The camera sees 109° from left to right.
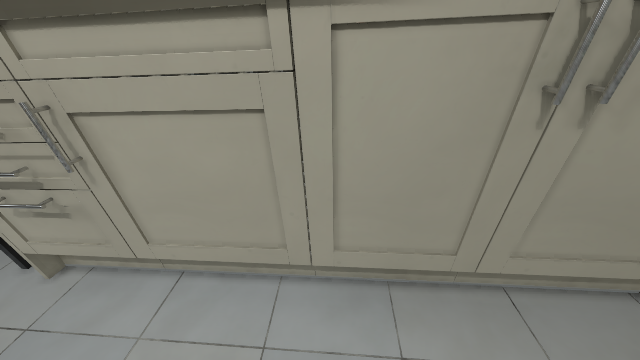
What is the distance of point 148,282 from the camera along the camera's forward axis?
0.89 metres

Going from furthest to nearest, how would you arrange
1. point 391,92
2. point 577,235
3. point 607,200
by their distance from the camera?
point 577,235 → point 607,200 → point 391,92

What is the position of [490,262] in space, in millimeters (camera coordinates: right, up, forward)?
(497, -241, 669)

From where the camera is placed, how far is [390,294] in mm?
808

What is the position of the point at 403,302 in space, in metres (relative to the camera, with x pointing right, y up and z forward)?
(0.284, -0.417, 0.781)

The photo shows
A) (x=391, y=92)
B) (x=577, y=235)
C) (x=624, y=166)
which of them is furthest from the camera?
(x=577, y=235)

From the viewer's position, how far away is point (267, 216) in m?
0.66

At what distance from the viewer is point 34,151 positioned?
0.59 meters

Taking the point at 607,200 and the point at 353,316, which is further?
the point at 353,316

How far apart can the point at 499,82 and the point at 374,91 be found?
23.0 centimetres

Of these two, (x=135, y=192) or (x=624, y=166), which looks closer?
(x=624, y=166)

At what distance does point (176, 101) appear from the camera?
491mm

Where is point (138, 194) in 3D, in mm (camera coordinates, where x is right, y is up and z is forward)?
(-515, -41, 650)

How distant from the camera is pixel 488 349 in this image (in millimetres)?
656

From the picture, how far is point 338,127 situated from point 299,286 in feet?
2.05

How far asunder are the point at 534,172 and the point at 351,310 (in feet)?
2.10

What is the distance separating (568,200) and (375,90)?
0.54 meters

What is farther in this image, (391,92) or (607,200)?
(607,200)

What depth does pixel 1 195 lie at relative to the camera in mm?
686

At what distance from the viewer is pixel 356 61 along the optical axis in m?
0.43

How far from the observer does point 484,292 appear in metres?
0.80

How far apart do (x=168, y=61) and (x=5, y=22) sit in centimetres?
32.0

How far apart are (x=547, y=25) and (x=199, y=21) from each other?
23.48 inches
